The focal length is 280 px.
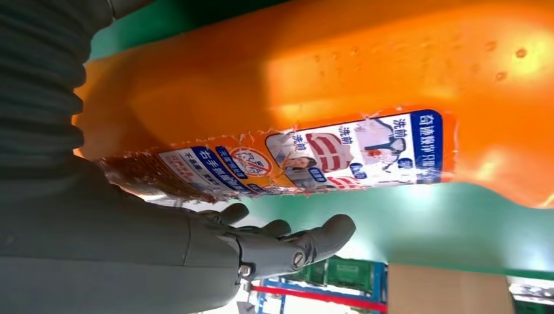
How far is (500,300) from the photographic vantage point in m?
0.482

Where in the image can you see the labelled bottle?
(392, 78)

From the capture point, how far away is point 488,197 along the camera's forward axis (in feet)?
0.783
